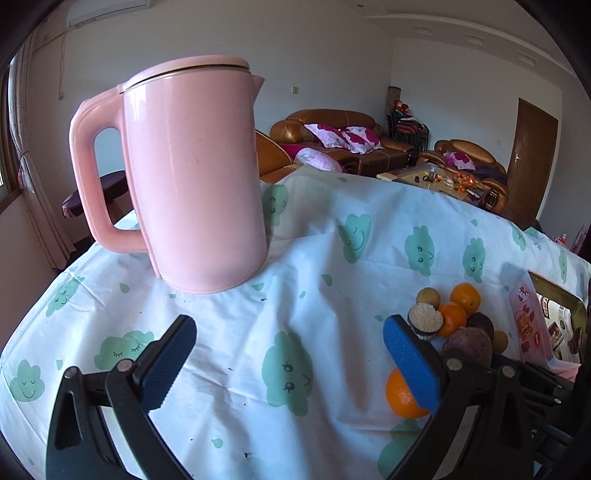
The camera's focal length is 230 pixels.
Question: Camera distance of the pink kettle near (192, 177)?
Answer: ~15.8cm

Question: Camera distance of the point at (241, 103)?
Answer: ~15.4cm

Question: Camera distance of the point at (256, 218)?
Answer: ~23.2cm

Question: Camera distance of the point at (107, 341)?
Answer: ~14.7cm

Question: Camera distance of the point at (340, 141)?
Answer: ~210.9cm

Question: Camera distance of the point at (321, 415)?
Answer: ~12.1cm

